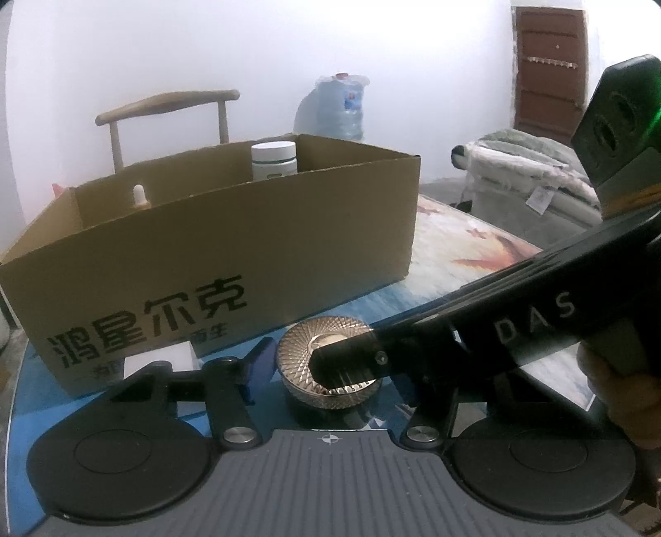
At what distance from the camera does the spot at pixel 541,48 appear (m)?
about 1.81 m
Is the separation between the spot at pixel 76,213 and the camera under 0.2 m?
no
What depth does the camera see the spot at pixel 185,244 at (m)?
about 0.16 m
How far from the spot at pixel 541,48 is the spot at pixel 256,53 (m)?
about 2.59 m
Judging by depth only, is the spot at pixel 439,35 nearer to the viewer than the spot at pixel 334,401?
no
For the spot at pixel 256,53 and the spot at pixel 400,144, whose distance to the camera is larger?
the spot at pixel 400,144
